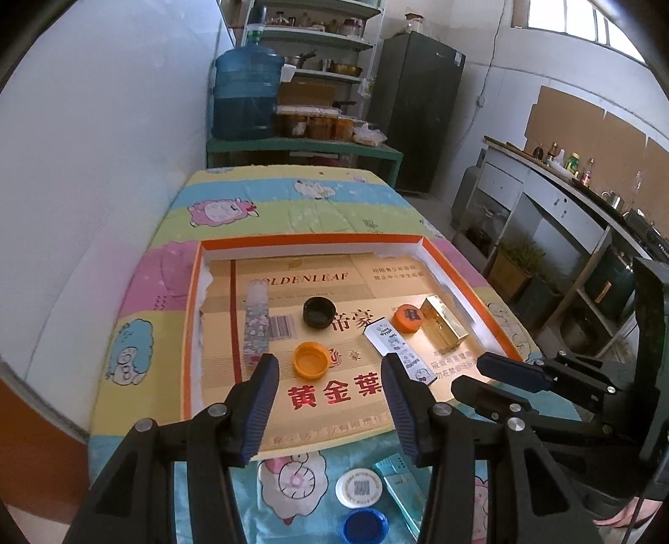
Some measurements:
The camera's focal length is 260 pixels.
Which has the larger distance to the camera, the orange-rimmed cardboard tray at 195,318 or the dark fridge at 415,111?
The dark fridge.
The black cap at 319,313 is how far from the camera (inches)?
9.5 inches.
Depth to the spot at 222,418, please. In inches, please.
2.6 inches.
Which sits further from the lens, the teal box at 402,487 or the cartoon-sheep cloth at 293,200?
The cartoon-sheep cloth.
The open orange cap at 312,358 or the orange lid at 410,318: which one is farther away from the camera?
The orange lid.
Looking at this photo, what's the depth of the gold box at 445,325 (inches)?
9.8 inches.
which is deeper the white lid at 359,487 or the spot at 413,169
The spot at 413,169.
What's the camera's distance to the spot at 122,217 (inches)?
9.1 inches.
